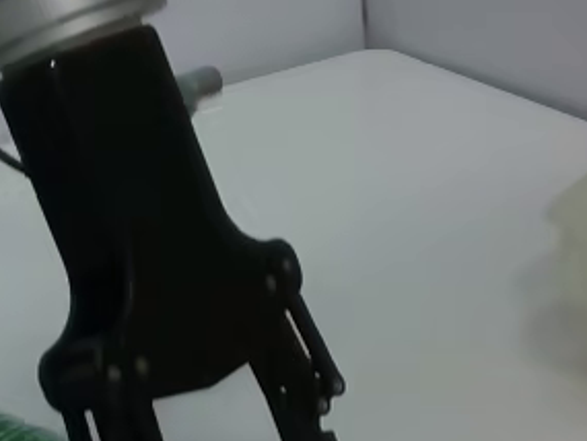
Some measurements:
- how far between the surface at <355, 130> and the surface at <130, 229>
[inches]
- Around 21.9 inches.
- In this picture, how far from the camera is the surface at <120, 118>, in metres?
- I'd say 0.330 metres.
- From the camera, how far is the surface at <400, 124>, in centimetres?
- 87.3 centimetres.
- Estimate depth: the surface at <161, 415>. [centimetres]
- Its depth is about 55.1 centimetres.
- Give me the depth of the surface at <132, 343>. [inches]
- It's 12.9 inches away.
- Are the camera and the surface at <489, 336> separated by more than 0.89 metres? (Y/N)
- N.
